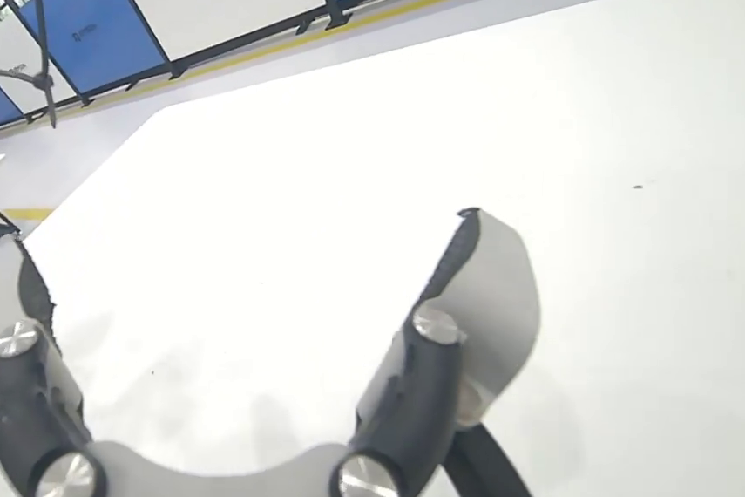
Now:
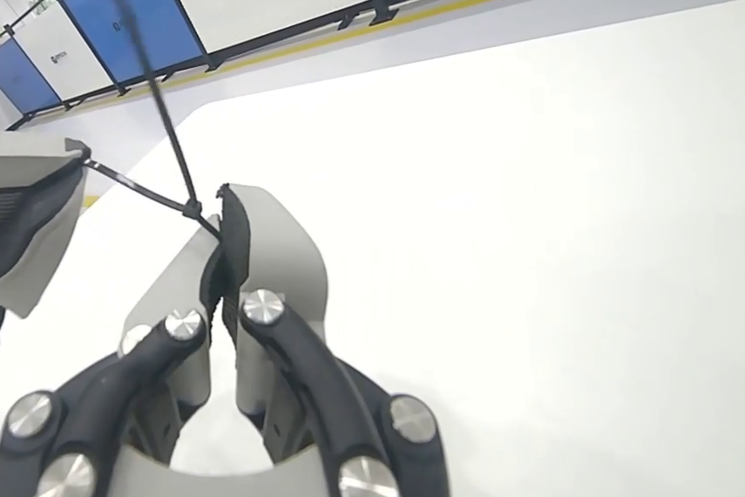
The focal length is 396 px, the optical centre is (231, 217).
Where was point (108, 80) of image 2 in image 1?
[70, 91]
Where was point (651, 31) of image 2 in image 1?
[561, 15]
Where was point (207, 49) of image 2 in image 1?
[169, 57]
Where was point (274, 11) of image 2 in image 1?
[234, 18]
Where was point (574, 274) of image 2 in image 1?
hidden
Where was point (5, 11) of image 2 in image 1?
out of view
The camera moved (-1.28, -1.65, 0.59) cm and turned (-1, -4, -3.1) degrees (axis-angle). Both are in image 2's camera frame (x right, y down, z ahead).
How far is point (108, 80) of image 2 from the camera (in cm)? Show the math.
In image 1: (70, 91)
Lens distortion: small
Without the rotation = (70, 91) rotated by (1, 4, 3.1) degrees = (108, 79)
Disparity in y = 79 − 80 = -1 px, too small to triangulate
Estimated depth ≈ 358.6 cm
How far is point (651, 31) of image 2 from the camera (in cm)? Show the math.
In image 1: (561, 15)
Lens distortion: small
Without the rotation = (561, 15) rotated by (1, 4, 3.1) degrees = (626, 13)
Disparity in x = 626 − 651 = -25 px
Pixels from centre = 626 − 231 = 395 px
Depth = (focal length × move right − pixels from centre × move ahead) / disparity = (396 × (-1.28) − 395 × 0.59) / (-25) = (-506.88 − 233.05) / (-25) = -739.93 / (-25) = 29.6 cm
